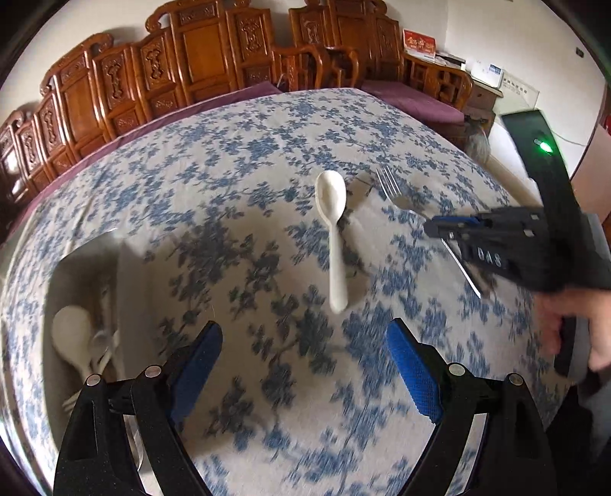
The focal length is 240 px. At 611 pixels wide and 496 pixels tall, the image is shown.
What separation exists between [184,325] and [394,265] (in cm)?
19.3

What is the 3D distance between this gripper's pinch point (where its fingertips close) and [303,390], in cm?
6.0

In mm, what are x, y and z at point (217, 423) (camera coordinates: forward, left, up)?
(131, 64, -119)

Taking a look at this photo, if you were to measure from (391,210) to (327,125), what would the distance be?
0.233 meters

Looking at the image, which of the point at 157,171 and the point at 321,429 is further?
the point at 157,171

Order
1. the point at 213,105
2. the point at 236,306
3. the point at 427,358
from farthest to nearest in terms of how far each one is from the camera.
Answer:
the point at 213,105 > the point at 236,306 > the point at 427,358

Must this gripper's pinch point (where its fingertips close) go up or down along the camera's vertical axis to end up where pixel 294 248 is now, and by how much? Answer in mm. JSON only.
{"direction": "up", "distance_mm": 45}

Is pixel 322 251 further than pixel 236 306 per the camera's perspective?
Yes

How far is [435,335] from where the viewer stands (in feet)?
0.546

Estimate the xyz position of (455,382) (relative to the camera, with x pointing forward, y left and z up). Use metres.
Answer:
(0.064, -0.055, -0.045)

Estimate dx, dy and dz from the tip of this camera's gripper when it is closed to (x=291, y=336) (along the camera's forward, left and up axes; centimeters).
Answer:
(4.1, 1.0, -2.4)

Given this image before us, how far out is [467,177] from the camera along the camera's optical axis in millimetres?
294

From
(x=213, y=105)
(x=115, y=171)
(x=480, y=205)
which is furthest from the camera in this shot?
(x=213, y=105)

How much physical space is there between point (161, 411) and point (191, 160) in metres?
0.364

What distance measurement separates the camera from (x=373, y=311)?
18.2cm

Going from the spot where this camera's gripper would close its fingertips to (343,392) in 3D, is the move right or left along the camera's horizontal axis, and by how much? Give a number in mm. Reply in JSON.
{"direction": "right", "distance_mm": 27}

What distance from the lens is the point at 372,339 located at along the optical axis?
0.552 ft

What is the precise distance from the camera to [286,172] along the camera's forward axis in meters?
0.287

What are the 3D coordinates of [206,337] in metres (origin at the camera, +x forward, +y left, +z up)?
(0.099, 0.046, -0.037)

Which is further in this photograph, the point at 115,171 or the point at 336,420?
the point at 115,171

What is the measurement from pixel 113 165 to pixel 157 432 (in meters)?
0.550

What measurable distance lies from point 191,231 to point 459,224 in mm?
263

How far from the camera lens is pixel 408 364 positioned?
89 millimetres

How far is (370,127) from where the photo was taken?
0.373 m

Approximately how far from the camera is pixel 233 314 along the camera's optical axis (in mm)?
181

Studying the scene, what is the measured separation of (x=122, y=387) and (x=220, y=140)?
0.393 metres

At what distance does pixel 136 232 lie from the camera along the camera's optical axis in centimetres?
23.6
